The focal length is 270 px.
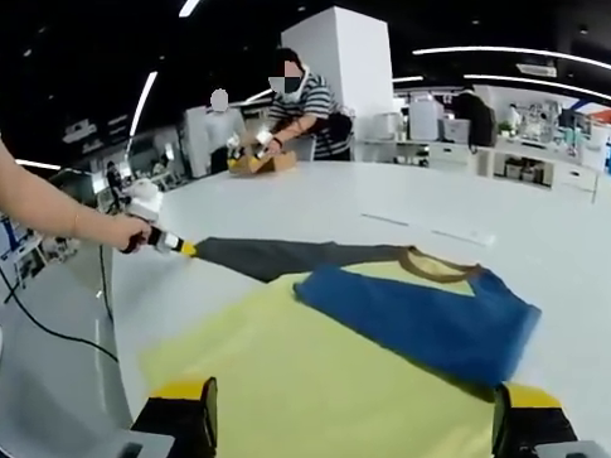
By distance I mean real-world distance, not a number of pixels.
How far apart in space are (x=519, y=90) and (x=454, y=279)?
19.901ft

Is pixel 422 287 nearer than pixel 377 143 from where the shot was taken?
Yes

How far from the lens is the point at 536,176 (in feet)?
10.137

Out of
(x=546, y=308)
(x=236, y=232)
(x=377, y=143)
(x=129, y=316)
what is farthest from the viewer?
(x=377, y=143)

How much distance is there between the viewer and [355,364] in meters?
0.235

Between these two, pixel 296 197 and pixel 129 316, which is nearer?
pixel 129 316

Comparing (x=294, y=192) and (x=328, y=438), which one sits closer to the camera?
(x=328, y=438)

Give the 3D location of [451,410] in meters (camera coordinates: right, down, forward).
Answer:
(0.117, 0.151, 0.159)

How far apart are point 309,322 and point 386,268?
148 mm

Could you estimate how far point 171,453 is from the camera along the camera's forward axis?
0.171ft

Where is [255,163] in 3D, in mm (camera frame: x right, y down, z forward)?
(-273, -348, 1373)

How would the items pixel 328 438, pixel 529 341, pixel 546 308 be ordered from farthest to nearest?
1. pixel 546 308
2. pixel 529 341
3. pixel 328 438

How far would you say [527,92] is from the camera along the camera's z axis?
353.4 cm

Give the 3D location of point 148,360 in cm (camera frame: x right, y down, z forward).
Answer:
(-21.8, 16.1, 27.8)

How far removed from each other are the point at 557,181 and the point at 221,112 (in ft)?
9.672

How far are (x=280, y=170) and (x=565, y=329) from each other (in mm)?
1357

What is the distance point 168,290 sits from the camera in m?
0.437

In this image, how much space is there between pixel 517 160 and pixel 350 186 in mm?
4198

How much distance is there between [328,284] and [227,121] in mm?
2356

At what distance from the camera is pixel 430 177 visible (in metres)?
0.884

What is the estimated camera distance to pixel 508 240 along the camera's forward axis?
0.396 metres

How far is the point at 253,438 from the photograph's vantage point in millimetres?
174

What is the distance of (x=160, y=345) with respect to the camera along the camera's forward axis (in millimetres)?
304
